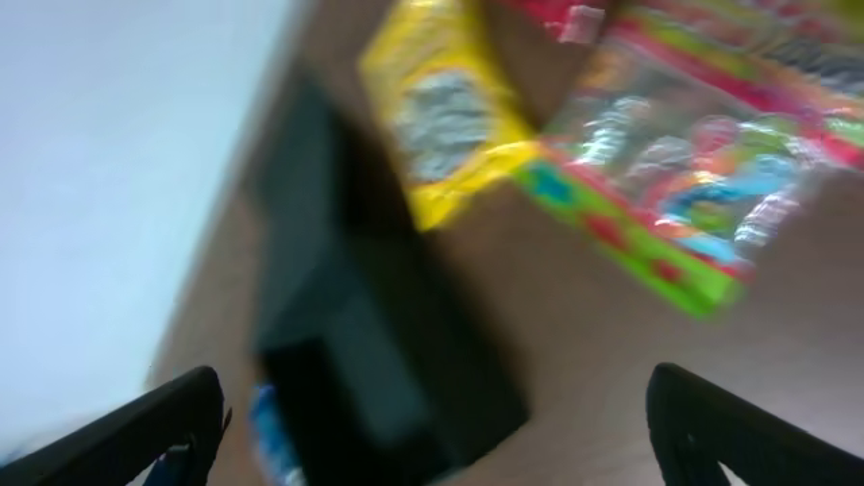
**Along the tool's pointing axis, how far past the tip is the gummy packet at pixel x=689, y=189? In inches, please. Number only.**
5.4

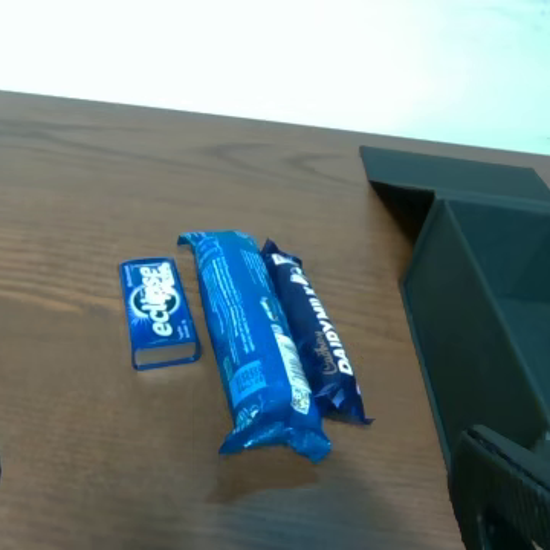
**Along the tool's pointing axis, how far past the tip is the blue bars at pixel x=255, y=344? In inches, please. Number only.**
5.9

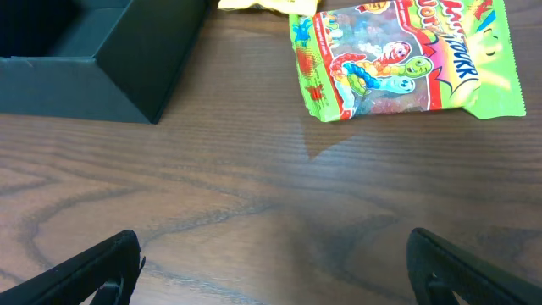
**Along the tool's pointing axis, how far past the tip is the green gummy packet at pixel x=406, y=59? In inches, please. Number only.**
5.8

